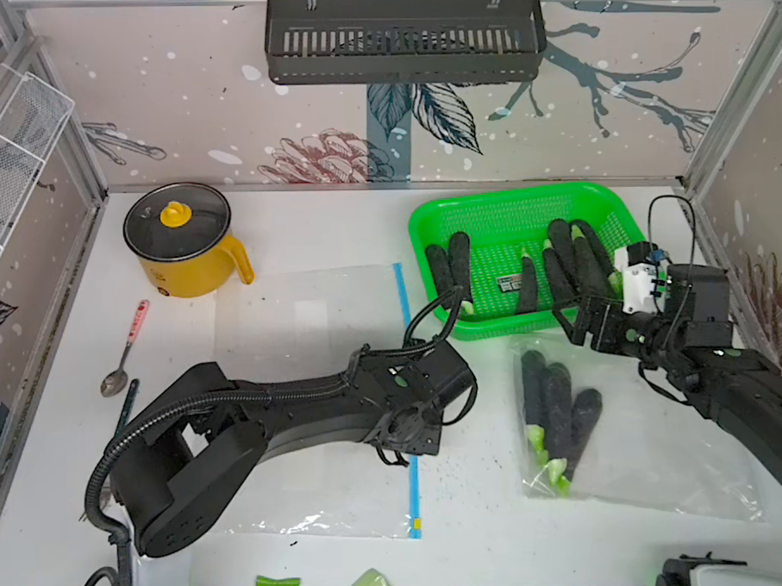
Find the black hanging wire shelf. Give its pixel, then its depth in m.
(359, 39), 1.083 m
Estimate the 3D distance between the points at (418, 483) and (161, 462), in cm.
47.8
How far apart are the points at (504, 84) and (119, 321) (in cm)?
77.4
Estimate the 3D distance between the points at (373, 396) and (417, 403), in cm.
7.0
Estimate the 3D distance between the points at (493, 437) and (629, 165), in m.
0.65
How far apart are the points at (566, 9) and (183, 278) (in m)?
0.76
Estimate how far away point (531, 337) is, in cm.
98.0
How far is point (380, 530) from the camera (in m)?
0.83
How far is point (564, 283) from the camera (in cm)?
104.2
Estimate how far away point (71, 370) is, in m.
0.99
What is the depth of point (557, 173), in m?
1.26
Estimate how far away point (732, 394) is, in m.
0.59
